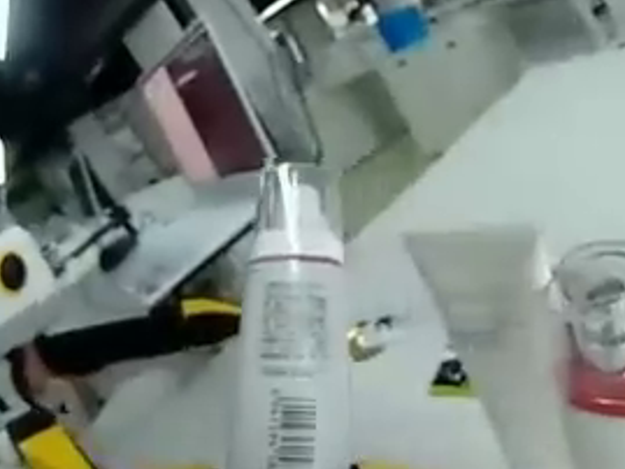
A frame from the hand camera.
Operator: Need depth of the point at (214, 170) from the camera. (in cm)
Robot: roughly 78.3 cm
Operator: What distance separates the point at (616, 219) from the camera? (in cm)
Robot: roughly 42.3 cm
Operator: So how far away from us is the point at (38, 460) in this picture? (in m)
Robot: roughly 0.158 m
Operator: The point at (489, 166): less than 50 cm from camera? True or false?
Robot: false
